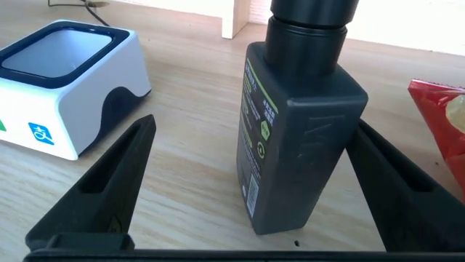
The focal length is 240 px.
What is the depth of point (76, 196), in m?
0.071
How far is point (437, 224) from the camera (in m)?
0.065
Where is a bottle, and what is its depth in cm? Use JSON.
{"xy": [304, 98], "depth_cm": 8.6}
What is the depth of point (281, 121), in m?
0.092
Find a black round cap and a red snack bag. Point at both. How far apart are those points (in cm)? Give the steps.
Black round cap: at (317, 14), depth: about 8.0 cm
Red snack bag: at (438, 98), depth: about 17.3 cm
Gap in the image plane: about 12.2 cm
Depth gap = 17.3 - 8.0 = 9.3 cm
Total distance = sqrt(gap in the image plane^2 + depth gap^2) = sqrt(12.2^2 + 9.3^2) = 15.3 cm
